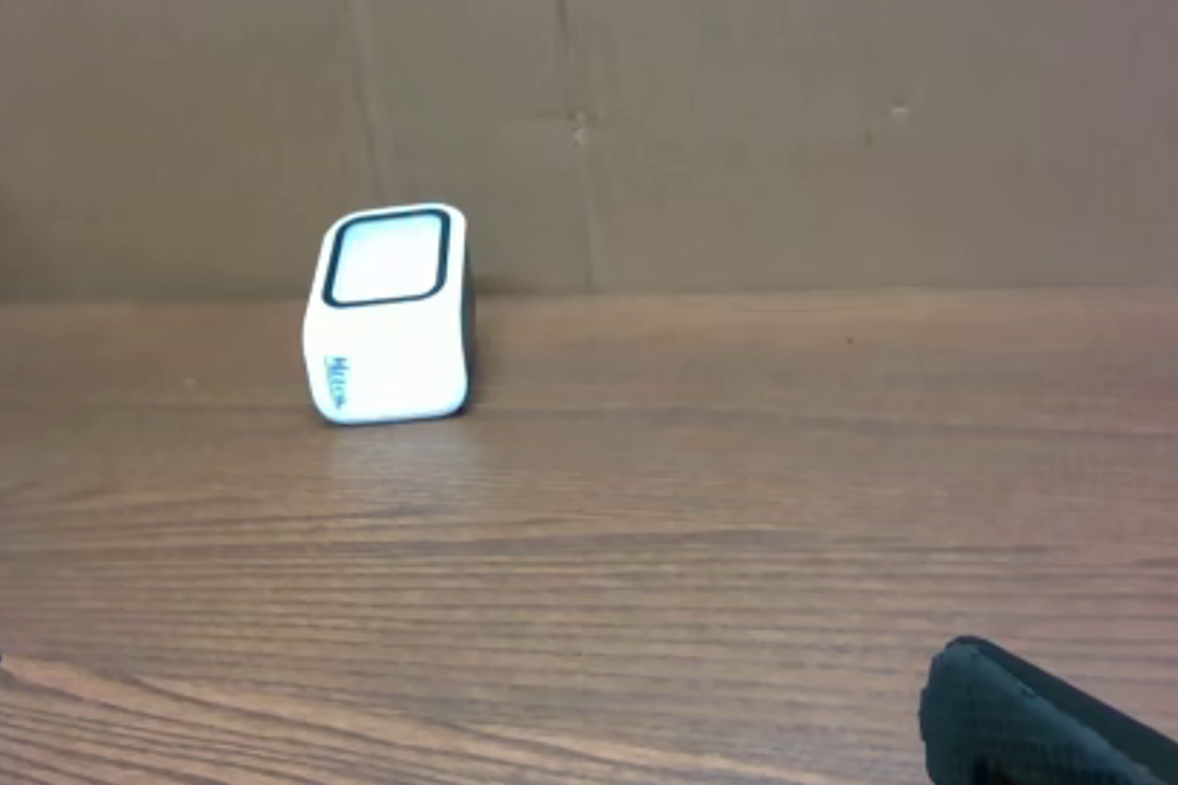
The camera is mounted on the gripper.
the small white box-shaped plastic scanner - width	9 centimeters
